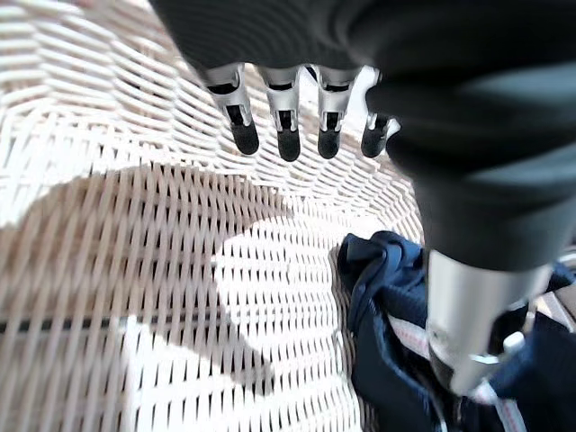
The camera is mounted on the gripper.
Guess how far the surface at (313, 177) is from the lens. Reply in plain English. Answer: In camera coordinates, the surface at (313, 177) has a depth of 20.3 centimeters.
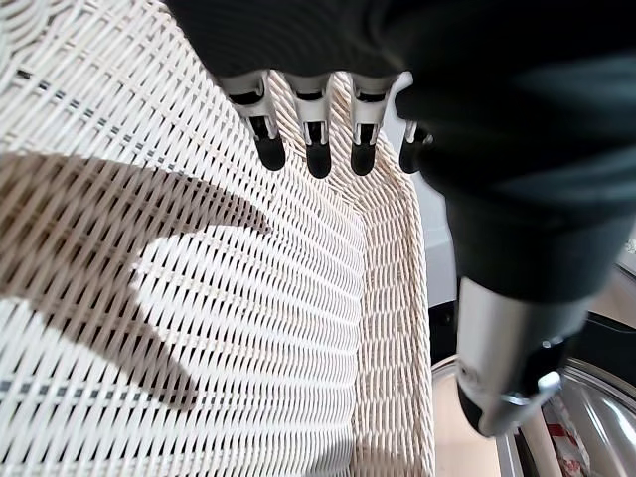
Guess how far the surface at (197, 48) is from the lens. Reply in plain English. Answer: In camera coordinates, the surface at (197, 48) has a depth of 7.3 centimeters.
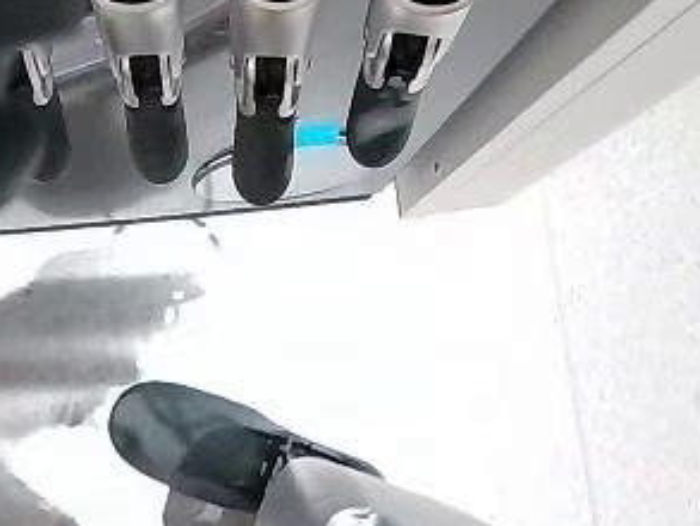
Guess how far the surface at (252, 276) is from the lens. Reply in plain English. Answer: In camera coordinates, the surface at (252, 276) has a depth of 56.6 centimeters.
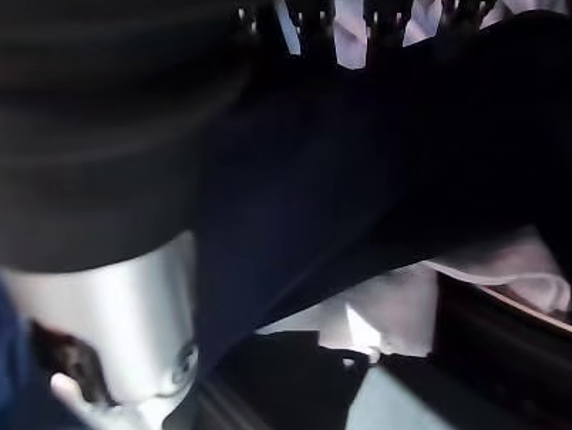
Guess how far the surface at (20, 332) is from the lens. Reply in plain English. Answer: In camera coordinates, the surface at (20, 332) has a depth of 16.7 centimeters.
